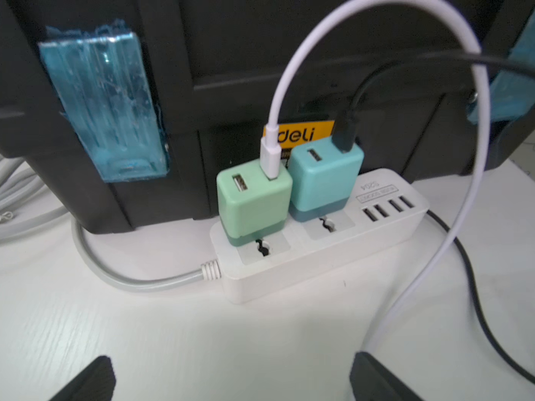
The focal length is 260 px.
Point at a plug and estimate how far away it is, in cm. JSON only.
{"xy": [252, 195], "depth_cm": 15.0}
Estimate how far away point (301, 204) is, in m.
0.169
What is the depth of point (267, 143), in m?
0.136
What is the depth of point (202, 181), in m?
0.193
